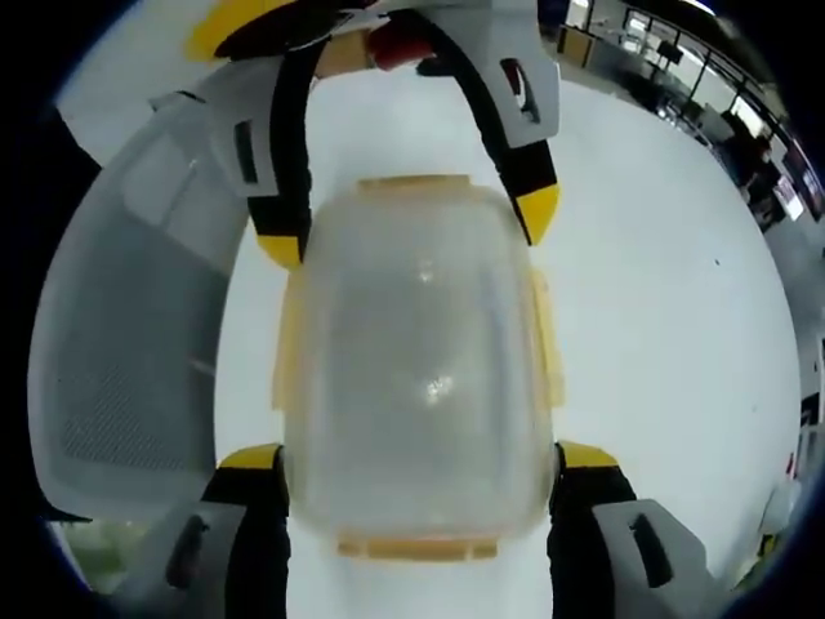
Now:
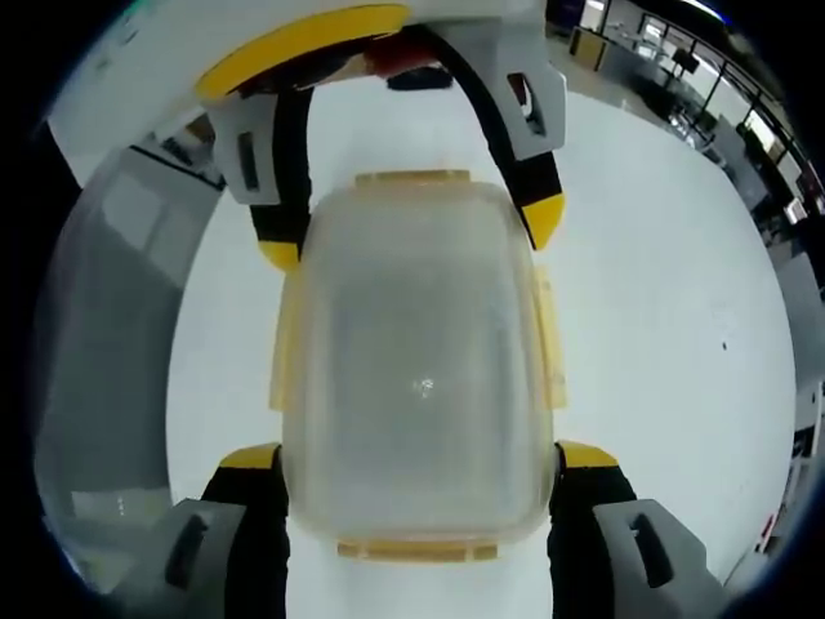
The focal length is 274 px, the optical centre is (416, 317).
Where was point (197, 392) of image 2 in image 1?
[273, 285]
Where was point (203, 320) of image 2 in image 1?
hidden
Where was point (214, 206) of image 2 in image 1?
hidden
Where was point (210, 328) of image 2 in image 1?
hidden
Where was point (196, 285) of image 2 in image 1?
hidden
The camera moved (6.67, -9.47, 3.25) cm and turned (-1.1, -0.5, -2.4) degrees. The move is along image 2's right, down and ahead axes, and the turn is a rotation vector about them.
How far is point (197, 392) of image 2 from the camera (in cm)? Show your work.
Same point in image 1: (273, 285)
Lens distortion: too large to triangulate
Depth ≈ 16.2 cm
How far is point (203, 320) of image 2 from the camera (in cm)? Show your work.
Same point in image 1: hidden, so can't triangulate
Depth ≈ 18.3 cm
